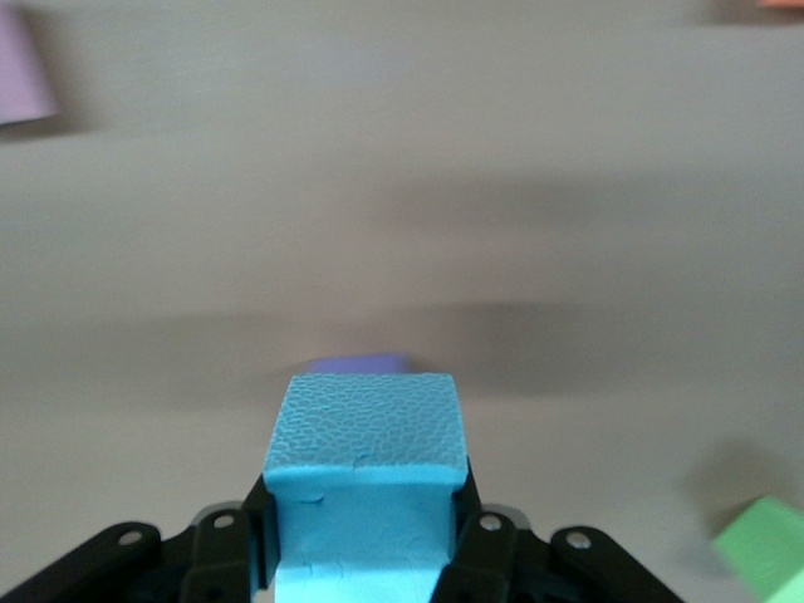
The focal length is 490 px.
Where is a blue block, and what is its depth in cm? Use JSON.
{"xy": [364, 471], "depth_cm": 13.3}
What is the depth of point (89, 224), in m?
0.31
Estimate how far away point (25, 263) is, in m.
0.32
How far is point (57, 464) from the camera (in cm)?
37.7
